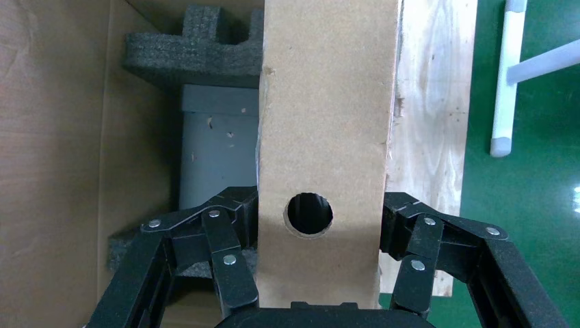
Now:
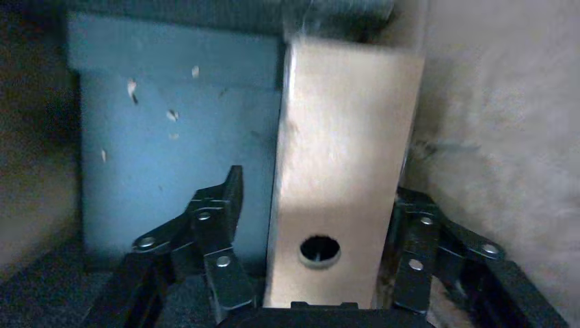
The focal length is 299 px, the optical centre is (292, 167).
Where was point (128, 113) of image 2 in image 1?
[207, 133]
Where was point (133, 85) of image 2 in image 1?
[210, 118]
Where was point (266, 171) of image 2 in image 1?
hidden
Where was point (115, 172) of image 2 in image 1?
[198, 167]
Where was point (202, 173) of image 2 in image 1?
[246, 168]
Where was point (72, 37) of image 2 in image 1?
[184, 95]
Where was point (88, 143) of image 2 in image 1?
[185, 150]
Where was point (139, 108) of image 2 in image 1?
[212, 130]
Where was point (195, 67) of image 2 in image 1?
[244, 108]
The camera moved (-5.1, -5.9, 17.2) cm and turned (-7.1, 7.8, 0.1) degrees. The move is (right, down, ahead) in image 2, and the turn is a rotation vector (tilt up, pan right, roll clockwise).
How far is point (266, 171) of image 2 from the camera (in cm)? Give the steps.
Same point in image 1: hidden, so can't triangulate
Depth by eye ≈ 26.9 cm
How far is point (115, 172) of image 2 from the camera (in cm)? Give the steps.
Same point in image 1: (198, 167)
Lens distortion: small
Corrected for the turn = (198, 167) rotated by (7.1, -7.8, -0.1) degrees = (150, 129)
Disparity in y = 129 − 172 = -43 px
Pixels from centre = 129 − 167 = -38 px
Depth = (focal length × move down − pixels from centre × move ahead) ÷ disparity = (299 × (-5.9) − (-38) × 17.2) ÷ (-43) = (-1764.1 − (-653.6)) ÷ (-43) = -1110.5 ÷ (-43) = 25.8 cm
